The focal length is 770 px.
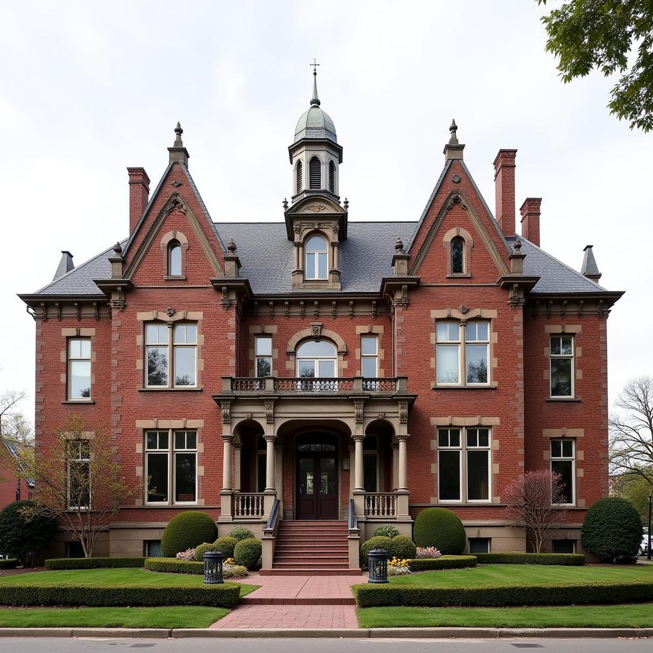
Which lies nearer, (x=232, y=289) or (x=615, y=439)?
(x=232, y=289)

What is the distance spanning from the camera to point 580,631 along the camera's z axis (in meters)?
14.4

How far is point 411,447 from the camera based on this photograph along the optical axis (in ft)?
94.6

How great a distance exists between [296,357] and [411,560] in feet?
33.3

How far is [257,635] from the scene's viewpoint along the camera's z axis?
14.5 m

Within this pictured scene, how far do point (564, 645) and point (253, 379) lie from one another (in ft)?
55.0

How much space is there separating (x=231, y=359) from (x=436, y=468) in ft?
28.8

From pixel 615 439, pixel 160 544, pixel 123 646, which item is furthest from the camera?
pixel 615 439

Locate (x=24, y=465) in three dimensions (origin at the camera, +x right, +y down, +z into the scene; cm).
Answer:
(-1135, 522, 2869)

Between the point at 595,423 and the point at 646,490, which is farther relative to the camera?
the point at 646,490

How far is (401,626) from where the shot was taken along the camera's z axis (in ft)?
48.1

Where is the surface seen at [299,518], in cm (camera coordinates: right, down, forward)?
(-108, 758, 3013)

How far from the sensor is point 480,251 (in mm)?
29971

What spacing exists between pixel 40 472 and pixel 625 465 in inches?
1996

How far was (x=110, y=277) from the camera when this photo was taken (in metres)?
30.6

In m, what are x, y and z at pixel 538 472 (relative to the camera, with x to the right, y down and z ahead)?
(7.70, 5.29, 27.80)

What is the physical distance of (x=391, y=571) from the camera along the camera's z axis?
22.7 m

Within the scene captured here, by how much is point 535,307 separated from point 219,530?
14.9 m

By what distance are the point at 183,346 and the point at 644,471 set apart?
165 ft

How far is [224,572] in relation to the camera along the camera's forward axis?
76.3 feet

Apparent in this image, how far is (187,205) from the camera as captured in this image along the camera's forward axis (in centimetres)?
3030

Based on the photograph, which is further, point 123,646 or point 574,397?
point 574,397

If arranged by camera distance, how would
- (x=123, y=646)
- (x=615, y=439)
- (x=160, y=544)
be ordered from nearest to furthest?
(x=123, y=646) → (x=160, y=544) → (x=615, y=439)
